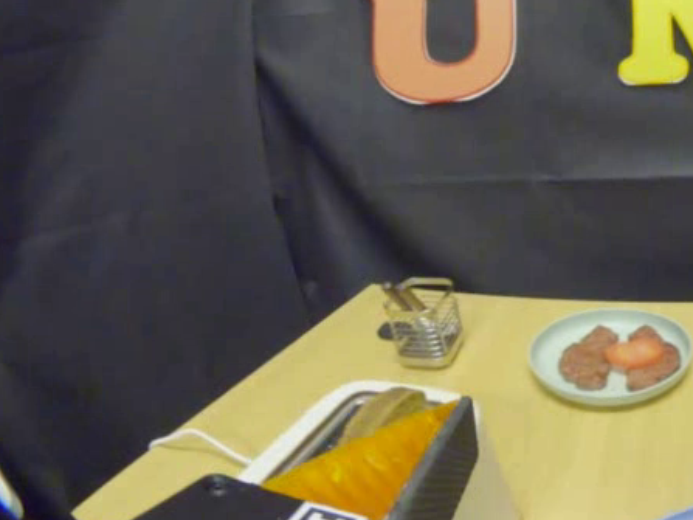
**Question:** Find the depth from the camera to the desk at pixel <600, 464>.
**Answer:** ~38.8 cm

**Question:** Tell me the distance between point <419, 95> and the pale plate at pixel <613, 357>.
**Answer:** ~59.8 cm

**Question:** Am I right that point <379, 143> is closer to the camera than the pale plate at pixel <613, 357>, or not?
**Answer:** no

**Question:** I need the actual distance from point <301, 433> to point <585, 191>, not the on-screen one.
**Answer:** ~64.3 cm

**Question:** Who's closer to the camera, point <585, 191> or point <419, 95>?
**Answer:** point <585, 191>

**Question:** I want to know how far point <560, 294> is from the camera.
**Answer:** ~81.8 cm

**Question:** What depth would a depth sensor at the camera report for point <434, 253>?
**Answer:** ~91.9 cm

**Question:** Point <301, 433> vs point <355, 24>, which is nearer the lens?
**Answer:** point <301, 433>

